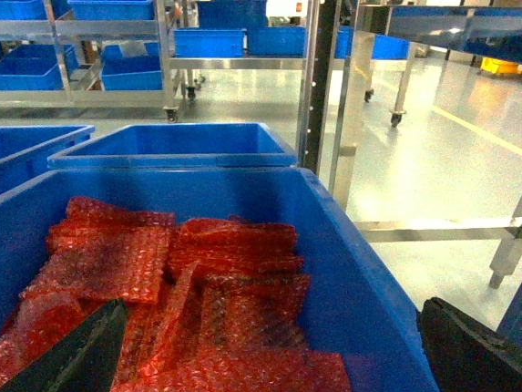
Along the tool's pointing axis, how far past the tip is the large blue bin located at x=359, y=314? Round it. 0.10 m
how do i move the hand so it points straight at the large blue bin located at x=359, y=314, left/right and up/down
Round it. Right by 0.07 m; down by 0.10 m
